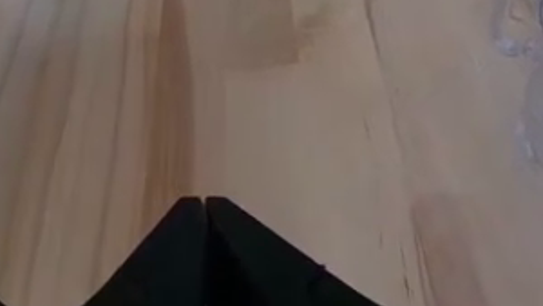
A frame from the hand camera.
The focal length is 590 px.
- What is the true 3D distance from the spot at (x=406, y=189) to the spot at (x=71, y=58) in centimetres?
- 24.9 cm
- If you measured straight from the spot at (x=274, y=134) to the spot at (x=473, y=37) with a ruler, what would you get in centimetres?
- 13.2 cm
- Which one is closer to the lens, the spot at (x=274, y=134) or the spot at (x=71, y=58), in this image?
- The spot at (x=274, y=134)
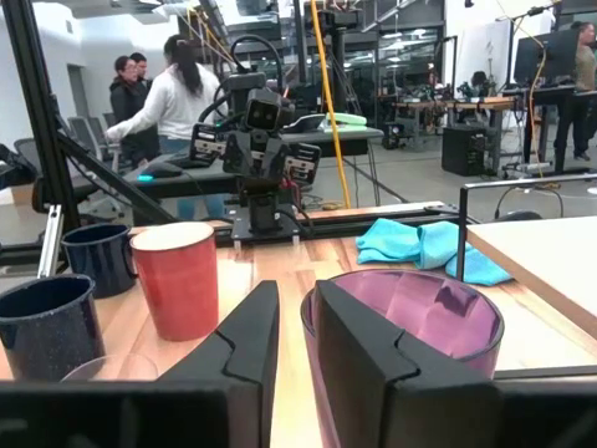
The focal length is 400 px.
- What is the true 3D distance from the spot at (x=301, y=163) to the spot at (x=236, y=142) in centimetres?
- 10.6 cm
- If you measured straight from the spot at (x=190, y=183) to the spot at (x=178, y=336) with a ruler, what would you get in centimetres?
- 48.9 cm
- Which one is closer to the lens, the spot at (x=586, y=156) or the spot at (x=236, y=142), in this image?
- The spot at (x=236, y=142)
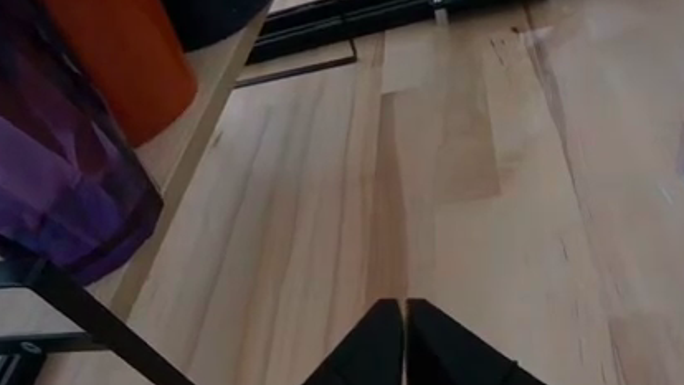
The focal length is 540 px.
- What is the true 3D distance from the spot at (x=521, y=162) to the spot at (x=678, y=247) in centimetres?
- 12.0 cm
- If you measured straight from the spot at (x=53, y=164) to the spot at (x=197, y=289) with a ruler, what would you get in centimetres?
- 22.8 cm
- Which one is closer to the lens, the spot at (x=180, y=332) or the spot at (x=53, y=164), in this image?
- The spot at (x=53, y=164)
